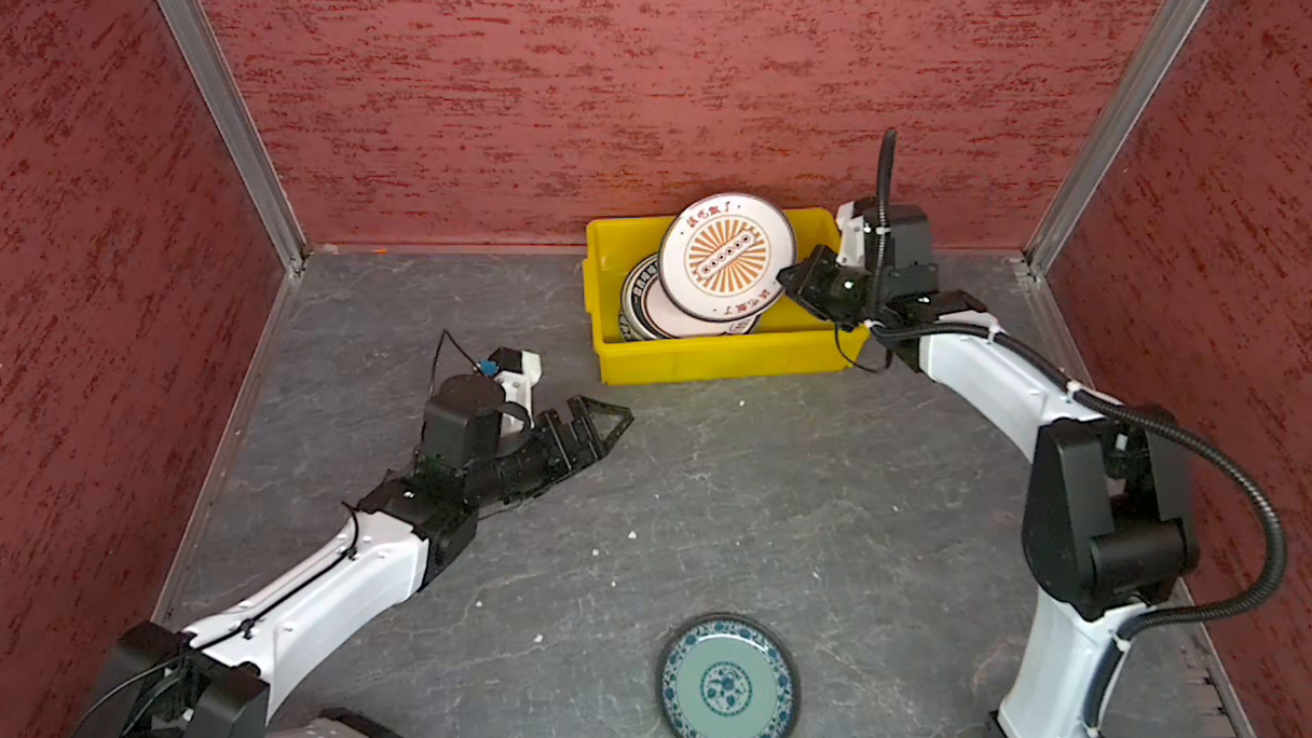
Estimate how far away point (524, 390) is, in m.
0.79
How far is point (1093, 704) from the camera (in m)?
0.59
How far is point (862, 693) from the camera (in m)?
0.83
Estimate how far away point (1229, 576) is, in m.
0.89
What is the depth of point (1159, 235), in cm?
102.1
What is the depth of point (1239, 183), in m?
0.89
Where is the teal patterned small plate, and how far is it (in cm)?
(729, 683), 82.7 cm
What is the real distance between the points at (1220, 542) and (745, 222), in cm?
66.7
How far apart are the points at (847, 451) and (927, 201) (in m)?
0.44
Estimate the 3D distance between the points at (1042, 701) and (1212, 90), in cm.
75.2
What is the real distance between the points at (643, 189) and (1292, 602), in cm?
91.1
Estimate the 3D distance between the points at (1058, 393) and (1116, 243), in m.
0.68
